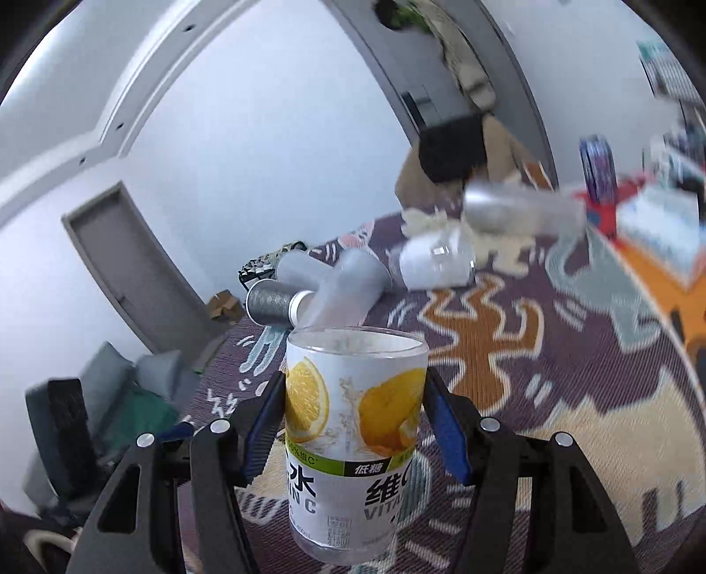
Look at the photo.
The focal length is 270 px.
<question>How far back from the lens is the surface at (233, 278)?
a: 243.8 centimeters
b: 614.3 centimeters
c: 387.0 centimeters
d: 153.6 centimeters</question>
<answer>a: 243.8 centimeters</answer>
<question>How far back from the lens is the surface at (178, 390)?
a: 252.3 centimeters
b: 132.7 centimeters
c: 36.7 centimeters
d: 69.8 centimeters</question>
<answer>b: 132.7 centimeters</answer>
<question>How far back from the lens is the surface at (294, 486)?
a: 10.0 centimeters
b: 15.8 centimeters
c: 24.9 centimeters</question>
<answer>a: 10.0 centimeters</answer>
